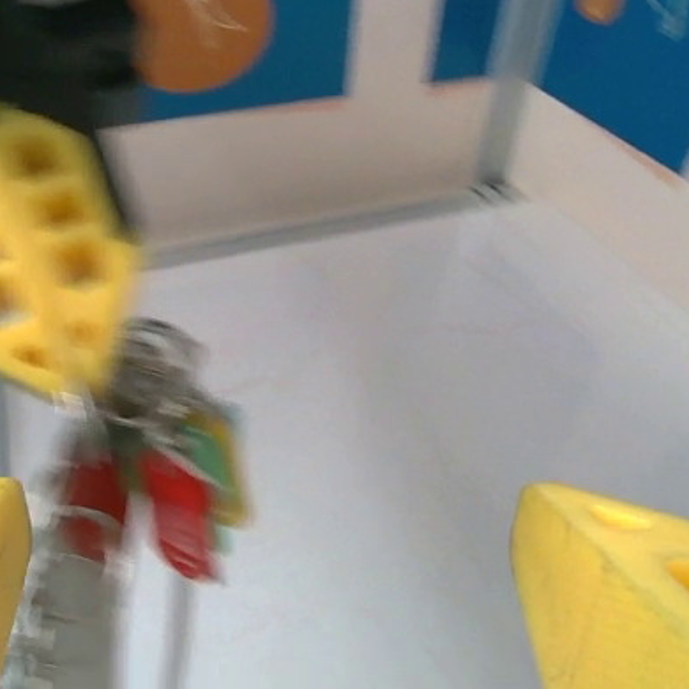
[request] Tell me the distance from the camera to the red key at (177, 490).
[reply] The depth is 6.9 inches.
[request] How much is the width of the red key at (177, 490)?
[reply] I'd put it at 0.6 inches.
